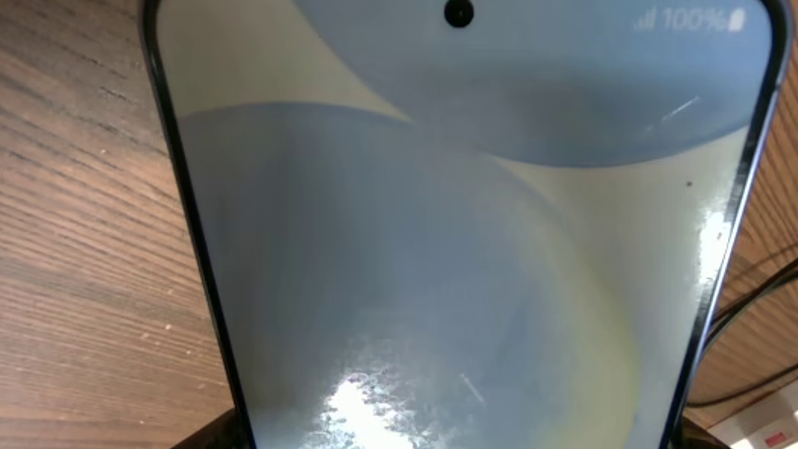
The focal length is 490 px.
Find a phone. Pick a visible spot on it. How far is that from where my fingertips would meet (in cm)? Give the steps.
Where the fingertips would meet: pixel (460, 437), depth ~ 9.5 cm
Phone: pixel (466, 156), depth ~ 6.2 cm
Forward = object depth - fingertip depth = 6.2 - 9.5 = -3.3 cm
Right of the fingertips ~ 0.1 cm
Down from the fingertips ~ -4.7 cm
Distance = sqrt(forward**2 + right**2 + down**2) = sqrt((-3.3)**2 + 0.1**2 + (-4.7)**2) = 5.7 cm
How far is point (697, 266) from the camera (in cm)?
6.8
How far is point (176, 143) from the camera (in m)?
0.063
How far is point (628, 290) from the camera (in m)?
0.070
